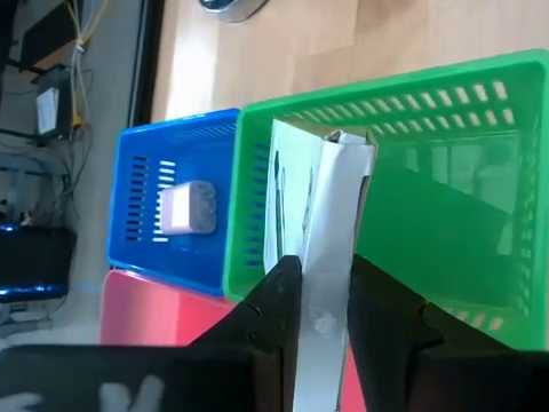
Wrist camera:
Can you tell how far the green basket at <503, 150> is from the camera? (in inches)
about 6.9 inches
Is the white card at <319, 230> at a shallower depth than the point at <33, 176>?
yes
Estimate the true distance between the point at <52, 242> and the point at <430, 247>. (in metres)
about 3.146 metres
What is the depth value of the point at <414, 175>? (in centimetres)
about 20.4 centimetres
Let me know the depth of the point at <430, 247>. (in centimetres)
about 19.5 centimetres
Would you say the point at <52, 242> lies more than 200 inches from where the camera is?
no
